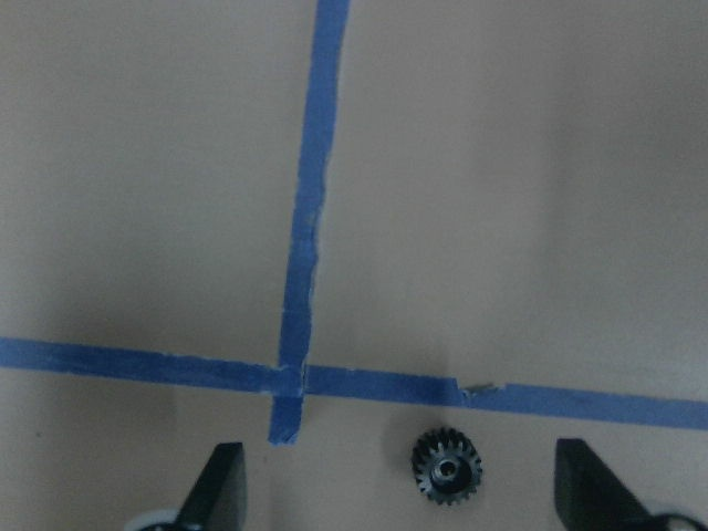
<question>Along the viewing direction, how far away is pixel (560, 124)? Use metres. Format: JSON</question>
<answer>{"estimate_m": 0.165}</answer>
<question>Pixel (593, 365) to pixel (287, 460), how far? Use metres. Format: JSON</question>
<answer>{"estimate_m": 0.107}</answer>
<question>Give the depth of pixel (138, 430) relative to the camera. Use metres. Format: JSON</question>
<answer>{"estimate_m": 0.168}</answer>
